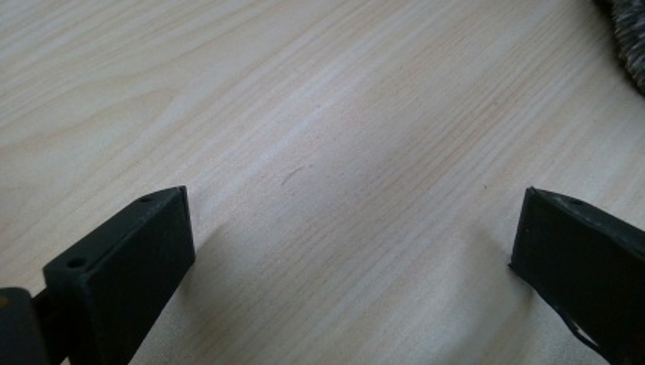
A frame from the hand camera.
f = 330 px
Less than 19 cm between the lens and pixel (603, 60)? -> yes
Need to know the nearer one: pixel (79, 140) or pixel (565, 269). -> pixel (565, 269)
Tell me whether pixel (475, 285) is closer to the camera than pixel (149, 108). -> yes
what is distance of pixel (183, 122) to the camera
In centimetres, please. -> 12.1
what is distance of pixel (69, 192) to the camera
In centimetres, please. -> 11.0
